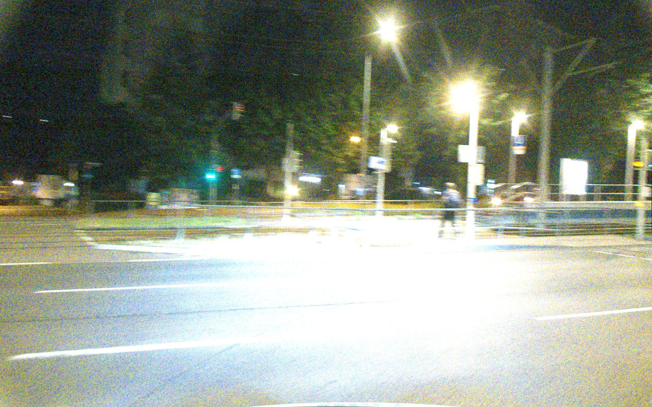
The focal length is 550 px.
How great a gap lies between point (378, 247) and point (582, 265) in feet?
14.6

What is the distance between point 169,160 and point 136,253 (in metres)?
27.9

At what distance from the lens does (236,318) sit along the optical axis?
642cm

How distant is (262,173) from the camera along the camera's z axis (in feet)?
174

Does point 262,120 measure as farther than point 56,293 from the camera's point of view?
Yes

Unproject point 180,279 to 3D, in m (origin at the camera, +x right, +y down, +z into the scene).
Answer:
(-2.47, 1.25, 8.96)

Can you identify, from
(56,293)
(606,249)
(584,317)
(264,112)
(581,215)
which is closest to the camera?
(584,317)

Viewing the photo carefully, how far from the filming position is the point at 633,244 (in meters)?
16.0

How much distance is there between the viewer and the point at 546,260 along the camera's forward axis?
1233 cm

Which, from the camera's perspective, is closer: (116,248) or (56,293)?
(56,293)

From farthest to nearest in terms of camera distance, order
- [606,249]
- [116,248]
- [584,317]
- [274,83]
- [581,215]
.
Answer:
[274,83], [581,215], [606,249], [116,248], [584,317]

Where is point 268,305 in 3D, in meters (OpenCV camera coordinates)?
(-0.84, 1.34, 7.32)

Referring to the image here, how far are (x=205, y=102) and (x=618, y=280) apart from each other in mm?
39132

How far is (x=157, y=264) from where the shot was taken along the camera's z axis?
10506mm

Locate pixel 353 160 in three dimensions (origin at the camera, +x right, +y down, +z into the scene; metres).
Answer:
(1.79, -3.10, 44.58)

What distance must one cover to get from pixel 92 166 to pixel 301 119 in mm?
16929

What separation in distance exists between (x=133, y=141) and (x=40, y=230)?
2736 cm

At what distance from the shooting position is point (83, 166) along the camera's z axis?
42.9m

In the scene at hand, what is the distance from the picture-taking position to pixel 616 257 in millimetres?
13085

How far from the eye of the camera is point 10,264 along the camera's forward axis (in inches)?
406

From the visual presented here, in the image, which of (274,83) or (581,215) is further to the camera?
(274,83)

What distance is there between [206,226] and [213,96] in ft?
85.1

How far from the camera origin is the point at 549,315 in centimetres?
716
